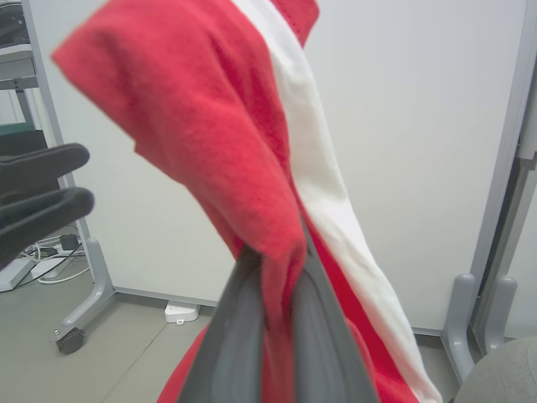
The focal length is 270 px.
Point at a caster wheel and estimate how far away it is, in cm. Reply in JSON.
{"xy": [70, 343], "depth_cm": 69.7}
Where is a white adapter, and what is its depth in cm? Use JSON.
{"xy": [179, 312], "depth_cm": 79.6}
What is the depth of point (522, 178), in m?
0.48
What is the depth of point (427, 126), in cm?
48.8
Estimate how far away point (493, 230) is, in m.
0.53
